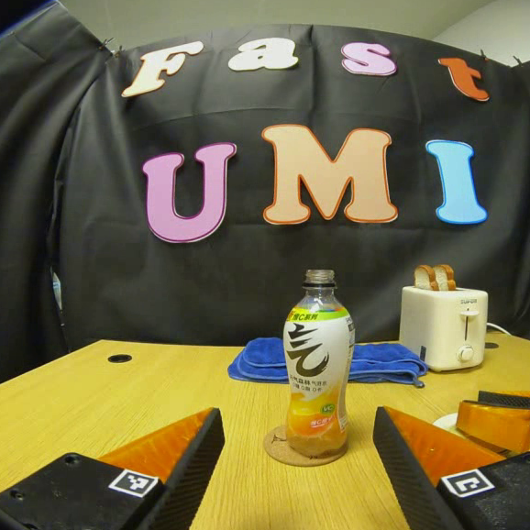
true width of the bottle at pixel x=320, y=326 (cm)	5.3
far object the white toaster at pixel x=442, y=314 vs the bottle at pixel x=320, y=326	white toaster
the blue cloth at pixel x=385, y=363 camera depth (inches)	18.6
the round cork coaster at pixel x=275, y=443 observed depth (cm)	27.2
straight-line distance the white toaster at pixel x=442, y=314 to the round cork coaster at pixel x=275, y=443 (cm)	35.7
